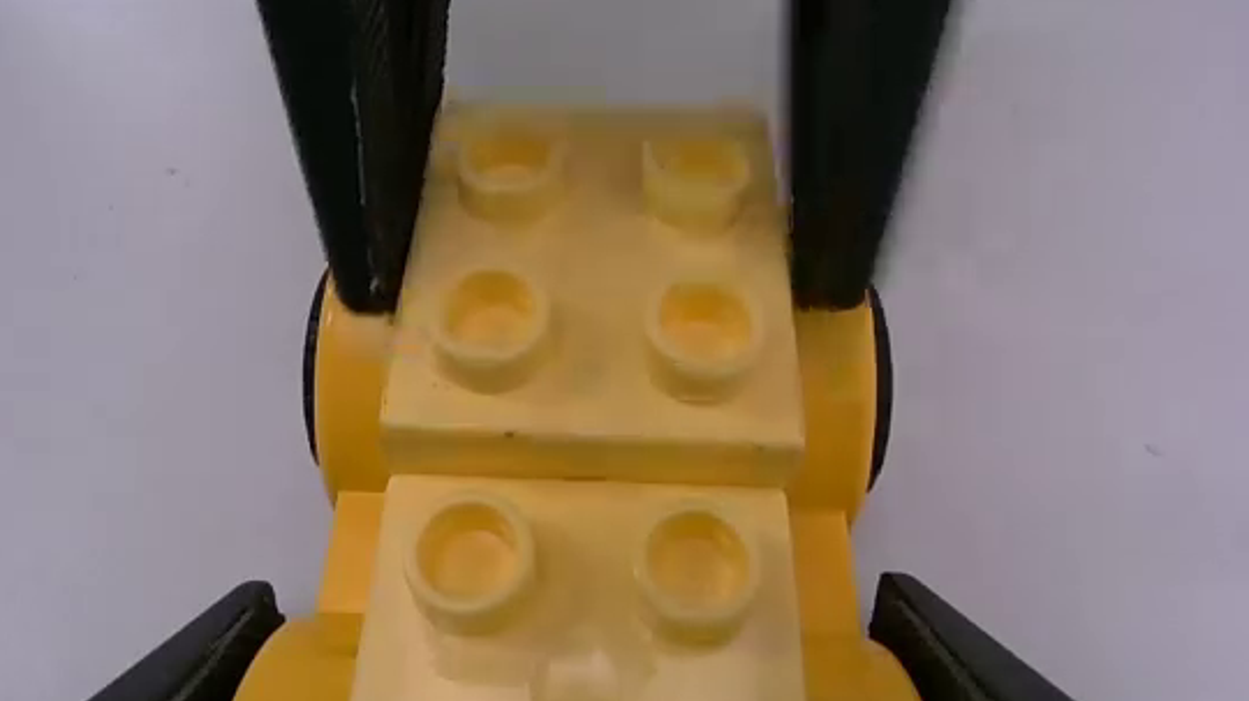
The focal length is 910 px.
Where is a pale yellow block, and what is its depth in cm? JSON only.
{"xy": [551, 646], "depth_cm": 6.3}
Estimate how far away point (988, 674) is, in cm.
7.0
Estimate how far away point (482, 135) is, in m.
0.08
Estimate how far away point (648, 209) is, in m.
0.08
